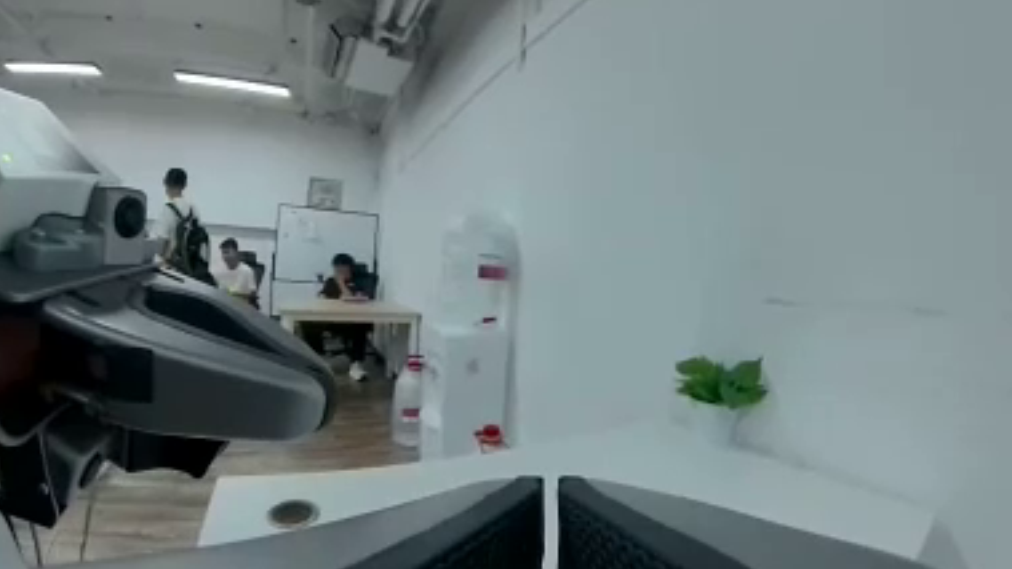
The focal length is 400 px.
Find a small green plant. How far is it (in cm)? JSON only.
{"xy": [732, 386], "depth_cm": 66.8}
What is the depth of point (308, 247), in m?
3.93
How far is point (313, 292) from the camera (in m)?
3.94
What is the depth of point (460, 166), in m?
2.03
